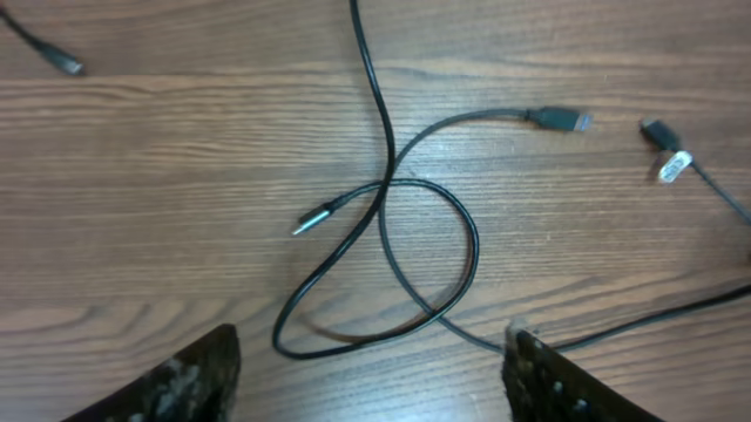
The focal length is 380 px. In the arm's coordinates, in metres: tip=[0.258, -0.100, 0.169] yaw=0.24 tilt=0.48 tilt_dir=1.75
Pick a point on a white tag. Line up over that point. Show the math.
White tag: pixel (678, 162)
Spot straight below the gripper: (365, 265)
Offset right in the picture ~ 0.217 m
Offset up in the picture ~ 0.076 m
Picture right, in the arm's axes = (cos(yaw), sin(yaw)) = (cos(0.24), sin(0.24)) = (0.971, 0.238)
Picture up, in the arm's axes = (-sin(yaw), cos(yaw)) = (-0.238, 0.971)
Move = offset right * picture right + offset up * picture up = 0.217 * (0.971, 0.238) + 0.076 * (-0.238, 0.971) = (0.193, 0.125) m
Goal = tip + move = (0.258, -0.100) + (0.193, 0.125) = (0.451, 0.025) m
Length of the move = sqrt(0.193**2 + 0.125**2) = 0.230 m
Lined up before the move (within 0.02 m)? 0.230 >= 0.02, so no
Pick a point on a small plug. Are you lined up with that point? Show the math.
Small plug: pixel (554, 117)
Spot straight below the gripper: (365, 265)
Offset right in the picture ~ 0.130 m
Offset up in the picture ~ 0.106 m
Picture right, in the arm's axes = (cos(yaw), sin(yaw)) = (cos(0.24), sin(0.24)) = (0.971, 0.238)
Picture up, in the arm's axes = (-sin(yaw), cos(yaw)) = (-0.238, 0.971)
Move = offset right * picture right + offset up * picture up = 0.130 * (0.971, 0.238) + 0.106 * (-0.238, 0.971) = (0.101, 0.134) m
Goal = tip + move = (0.258, -0.100) + (0.101, 0.134) = (0.359, 0.034) m
Length of the move = sqrt(0.101**2 + 0.134**2) = 0.168 m
Lined up (within 0.02 m)? 0.168 >= 0.02, so no
